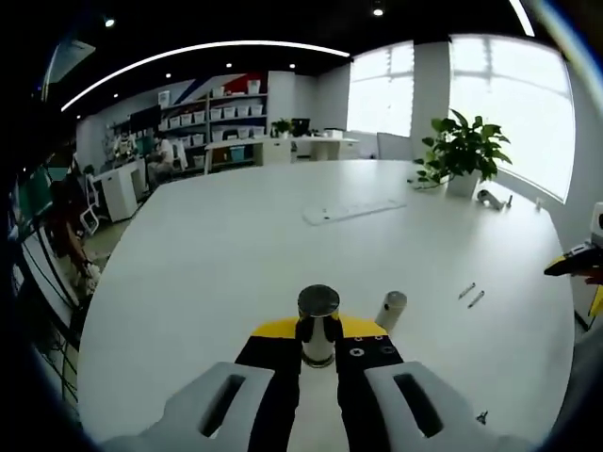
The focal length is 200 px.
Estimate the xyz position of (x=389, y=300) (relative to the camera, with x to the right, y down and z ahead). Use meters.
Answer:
(0.059, 0.056, 0.144)

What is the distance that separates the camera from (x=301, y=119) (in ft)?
10.78

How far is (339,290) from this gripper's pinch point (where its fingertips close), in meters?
0.13

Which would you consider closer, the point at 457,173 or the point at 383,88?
the point at 457,173

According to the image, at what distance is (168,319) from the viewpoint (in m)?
0.17

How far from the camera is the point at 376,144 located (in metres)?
3.24

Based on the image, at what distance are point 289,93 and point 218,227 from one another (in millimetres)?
5438

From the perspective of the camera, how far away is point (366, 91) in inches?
122.05

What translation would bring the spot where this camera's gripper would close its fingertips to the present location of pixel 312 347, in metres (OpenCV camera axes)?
(-0.005, 0.007, -0.017)

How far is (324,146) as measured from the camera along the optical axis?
3.35m

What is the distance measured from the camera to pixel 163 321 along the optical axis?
0.17m

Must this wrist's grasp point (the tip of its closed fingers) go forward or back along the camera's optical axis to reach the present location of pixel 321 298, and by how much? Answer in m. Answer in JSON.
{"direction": "back", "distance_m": 0.024}

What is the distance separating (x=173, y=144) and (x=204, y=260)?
4.28 metres

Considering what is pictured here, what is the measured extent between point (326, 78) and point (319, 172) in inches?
193.91

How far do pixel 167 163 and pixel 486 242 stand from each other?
4.24 m

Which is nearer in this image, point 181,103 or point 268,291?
point 268,291

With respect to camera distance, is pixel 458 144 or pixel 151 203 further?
pixel 458 144

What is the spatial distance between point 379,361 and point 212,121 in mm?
5172

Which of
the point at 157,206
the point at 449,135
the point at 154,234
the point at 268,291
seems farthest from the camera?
the point at 449,135

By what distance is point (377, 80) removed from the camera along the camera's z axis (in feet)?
9.05

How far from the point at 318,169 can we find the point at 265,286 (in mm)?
657

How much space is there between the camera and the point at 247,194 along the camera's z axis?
528 mm

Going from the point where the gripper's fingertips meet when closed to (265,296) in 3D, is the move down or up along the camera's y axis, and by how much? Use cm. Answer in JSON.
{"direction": "down", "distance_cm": 2.1}

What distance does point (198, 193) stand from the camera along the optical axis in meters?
0.54

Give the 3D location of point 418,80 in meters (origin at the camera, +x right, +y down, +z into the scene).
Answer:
(1.493, -2.158, 1.972)

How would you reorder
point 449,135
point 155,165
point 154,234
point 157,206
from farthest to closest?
point 155,165
point 449,135
point 157,206
point 154,234

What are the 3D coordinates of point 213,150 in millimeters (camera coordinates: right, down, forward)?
(-2371, -1868, 3952)
